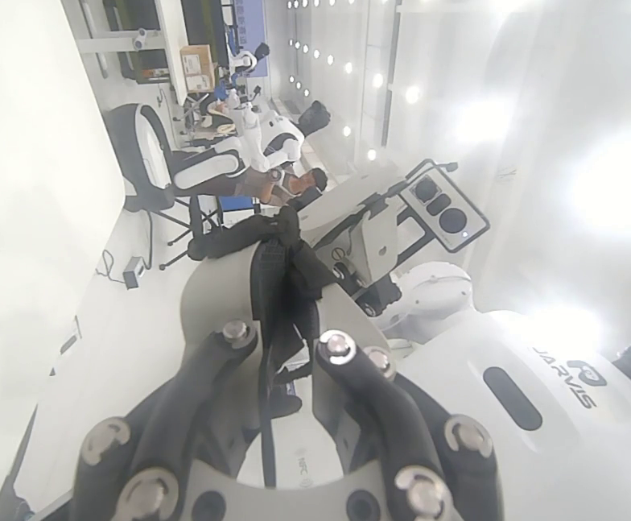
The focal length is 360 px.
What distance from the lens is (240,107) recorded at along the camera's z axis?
2.248m

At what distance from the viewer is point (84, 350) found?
175.4 cm

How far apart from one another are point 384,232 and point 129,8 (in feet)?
11.556

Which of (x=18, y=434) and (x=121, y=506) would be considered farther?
(x=18, y=434)

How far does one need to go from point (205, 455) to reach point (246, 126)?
2438mm

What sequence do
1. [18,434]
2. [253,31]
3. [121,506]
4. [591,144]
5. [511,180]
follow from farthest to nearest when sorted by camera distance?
[253,31] > [511,180] > [591,144] > [18,434] > [121,506]

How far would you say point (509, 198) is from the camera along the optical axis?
4.205m

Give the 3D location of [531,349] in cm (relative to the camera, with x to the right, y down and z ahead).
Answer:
(23.1, 9.5, 40.4)

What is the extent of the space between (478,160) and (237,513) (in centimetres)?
499.7

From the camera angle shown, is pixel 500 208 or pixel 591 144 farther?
pixel 500 208

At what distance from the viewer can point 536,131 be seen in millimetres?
3751

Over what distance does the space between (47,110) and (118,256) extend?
2.111 metres

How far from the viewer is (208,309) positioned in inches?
4.60

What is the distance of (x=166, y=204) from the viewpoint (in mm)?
2433

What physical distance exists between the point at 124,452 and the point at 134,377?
264.8 centimetres

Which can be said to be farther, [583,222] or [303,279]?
[583,222]

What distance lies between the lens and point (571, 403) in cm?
35.6

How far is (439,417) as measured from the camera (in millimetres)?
80

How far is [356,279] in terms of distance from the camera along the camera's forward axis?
7.42 inches

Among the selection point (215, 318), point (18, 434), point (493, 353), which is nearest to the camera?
point (215, 318)

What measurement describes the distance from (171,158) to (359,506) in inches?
110.65

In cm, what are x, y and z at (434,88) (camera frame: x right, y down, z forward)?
(157.5, -231.8, 489.1)

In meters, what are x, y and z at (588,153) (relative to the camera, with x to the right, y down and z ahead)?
(2.446, -0.972, 3.370)
